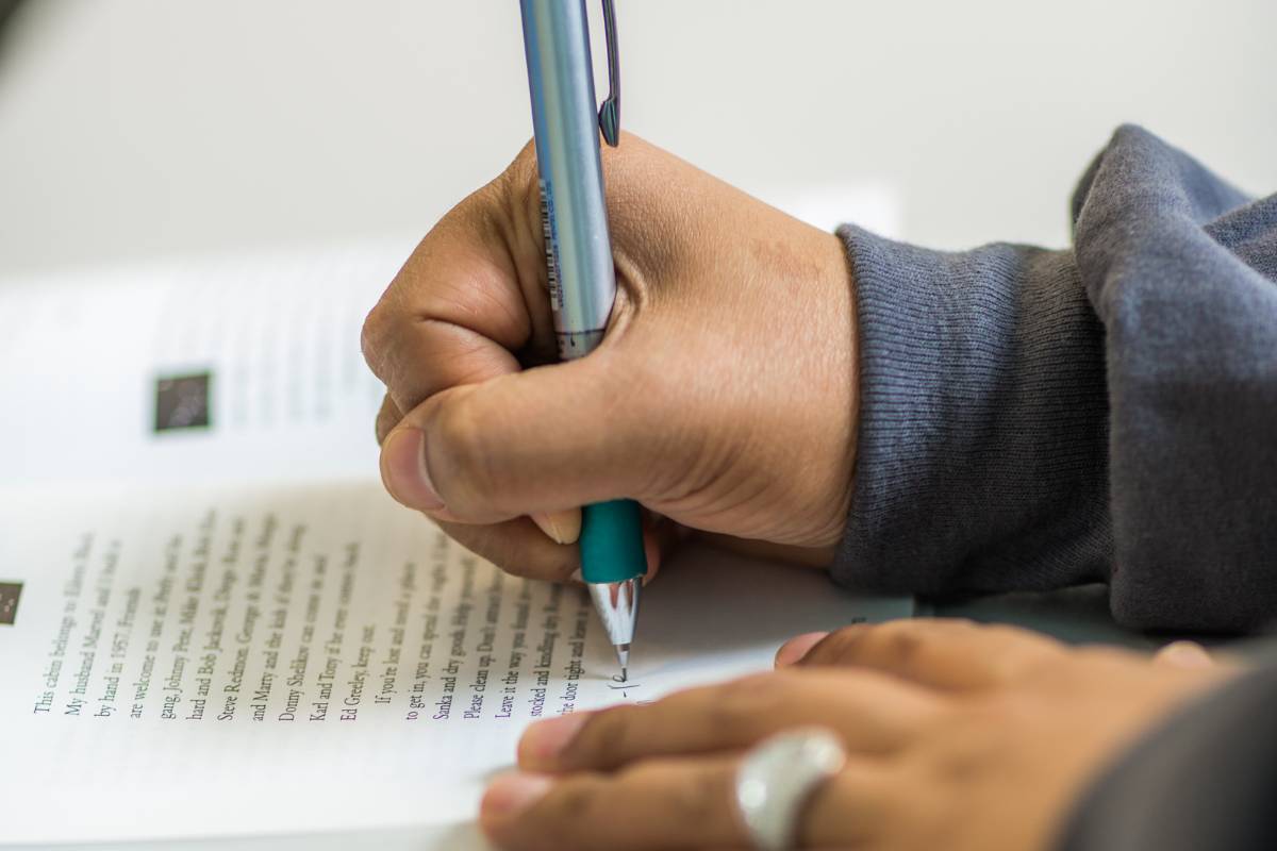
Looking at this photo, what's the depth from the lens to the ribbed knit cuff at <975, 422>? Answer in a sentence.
From the lens, the ribbed knit cuff at <975, 422> is about 13.0 inches away.
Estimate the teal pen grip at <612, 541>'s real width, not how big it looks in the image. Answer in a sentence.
The width of the teal pen grip at <612, 541> is 0.4 inches.
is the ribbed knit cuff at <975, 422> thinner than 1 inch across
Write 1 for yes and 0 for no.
0
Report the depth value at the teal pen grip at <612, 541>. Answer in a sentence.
In camera coordinates, the teal pen grip at <612, 541> has a depth of 13.0 inches.
